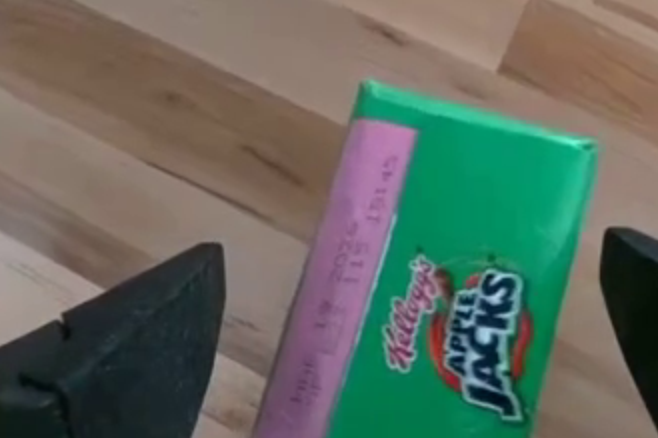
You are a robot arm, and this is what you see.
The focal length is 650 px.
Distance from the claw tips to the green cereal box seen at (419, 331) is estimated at 1.7 cm.
